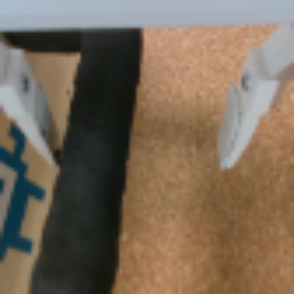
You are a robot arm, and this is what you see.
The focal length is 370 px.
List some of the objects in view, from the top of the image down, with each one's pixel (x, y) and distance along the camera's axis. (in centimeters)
1. cardboard box: [26, 173]; 22.6 cm
2. black foam tube: [78, 253]; 13.3 cm

